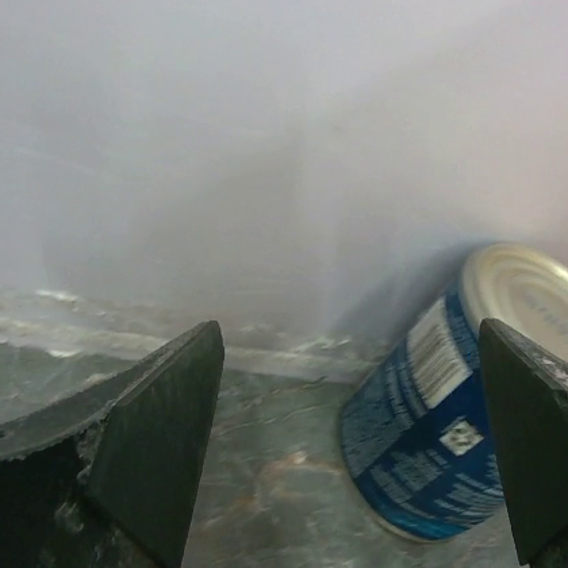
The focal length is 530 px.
Left or right of the claw is the white-lidded can @ (x=417, y=440)? Format: JSON Answer: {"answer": "right"}
Depth of the white-lidded can @ (x=417, y=440) from the viewer in cm? Format: JSON Answer: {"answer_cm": 20.3}
